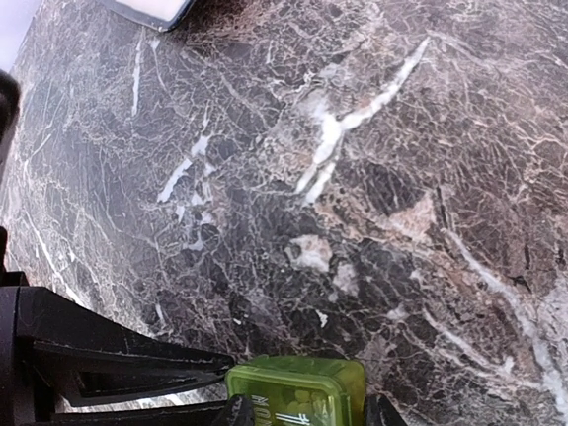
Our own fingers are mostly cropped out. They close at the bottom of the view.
Is the green pill organizer at pixel (308,399) inside 3 cm of the manipulator's finger tips?
Options: Yes | No
=> Yes
